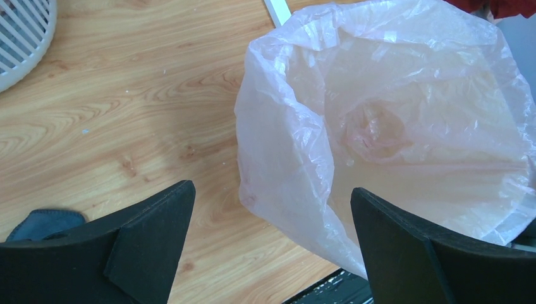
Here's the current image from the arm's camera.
(1) If this photo were printed on thin paper and viewed from the back against a light, which side would the trash bag at pixel 384,107 be on, left or right?
Solution: left
(2) If the robot kept only the left half of the image, would the part of the trash bag at pixel 384,107 still be visible?
Solution: no
